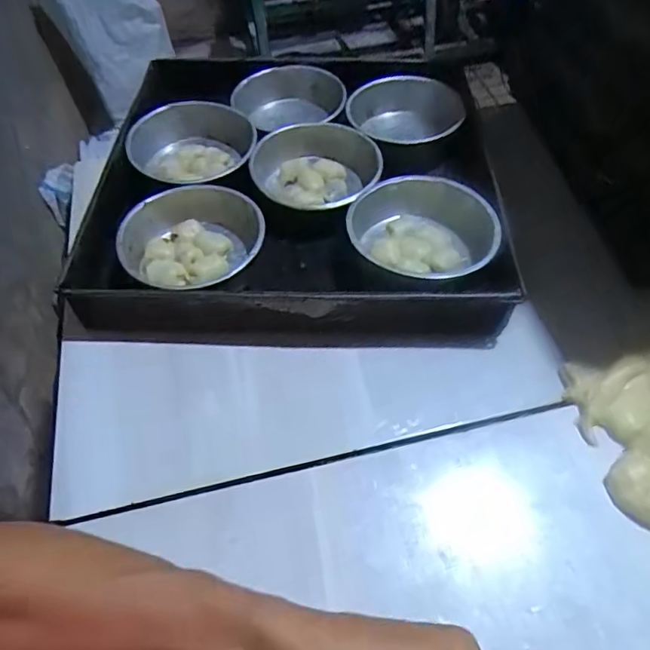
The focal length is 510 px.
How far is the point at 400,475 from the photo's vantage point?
0.44m

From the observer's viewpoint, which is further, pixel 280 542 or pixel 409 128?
pixel 409 128

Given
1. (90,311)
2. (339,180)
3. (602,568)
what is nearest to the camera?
(602,568)

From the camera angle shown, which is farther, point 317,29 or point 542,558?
point 317,29

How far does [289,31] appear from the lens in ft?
8.07

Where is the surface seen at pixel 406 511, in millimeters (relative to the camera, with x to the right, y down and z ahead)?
(68, 157, 428)

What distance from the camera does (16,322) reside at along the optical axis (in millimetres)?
1092

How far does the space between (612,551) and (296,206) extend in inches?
17.99

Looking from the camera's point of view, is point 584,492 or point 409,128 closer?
point 584,492

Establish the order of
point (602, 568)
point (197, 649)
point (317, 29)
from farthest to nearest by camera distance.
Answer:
point (317, 29) > point (602, 568) > point (197, 649)

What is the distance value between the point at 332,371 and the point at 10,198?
3.746 ft

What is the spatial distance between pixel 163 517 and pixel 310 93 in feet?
2.07

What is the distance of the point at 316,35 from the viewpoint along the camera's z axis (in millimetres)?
2513

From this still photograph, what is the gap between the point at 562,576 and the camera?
1.298ft

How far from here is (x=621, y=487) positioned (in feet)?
1.40

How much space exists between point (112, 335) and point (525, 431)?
1.366 feet

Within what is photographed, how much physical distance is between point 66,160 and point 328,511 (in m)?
1.47

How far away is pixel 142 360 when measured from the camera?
0.54 m

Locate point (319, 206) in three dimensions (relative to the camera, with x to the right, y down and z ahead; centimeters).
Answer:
(-0.7, -13.8, 59.0)

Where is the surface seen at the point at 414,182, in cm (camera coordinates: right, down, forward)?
(10.5, -16.7, 59.4)

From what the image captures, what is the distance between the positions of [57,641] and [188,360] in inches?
11.78

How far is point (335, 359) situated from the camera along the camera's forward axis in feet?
1.74

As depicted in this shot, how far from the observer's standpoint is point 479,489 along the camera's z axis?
17.19 inches
